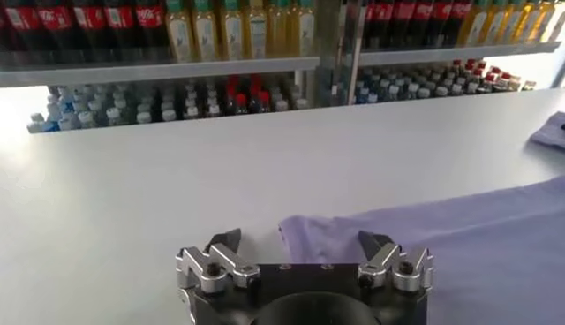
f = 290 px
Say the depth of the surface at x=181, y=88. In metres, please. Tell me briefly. The depth is 1.076 metres.
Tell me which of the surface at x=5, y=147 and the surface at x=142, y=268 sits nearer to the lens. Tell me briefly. The surface at x=142, y=268 is closer.
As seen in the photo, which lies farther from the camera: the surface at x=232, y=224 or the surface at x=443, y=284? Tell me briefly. The surface at x=232, y=224 is farther.
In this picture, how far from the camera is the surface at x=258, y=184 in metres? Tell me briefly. That's 0.284 metres.
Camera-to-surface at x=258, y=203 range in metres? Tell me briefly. 0.262 metres from the camera.
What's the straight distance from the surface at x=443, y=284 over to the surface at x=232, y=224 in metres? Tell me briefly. Looks like 0.163 metres.
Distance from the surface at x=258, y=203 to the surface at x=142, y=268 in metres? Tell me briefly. Best guess: 0.104 metres.
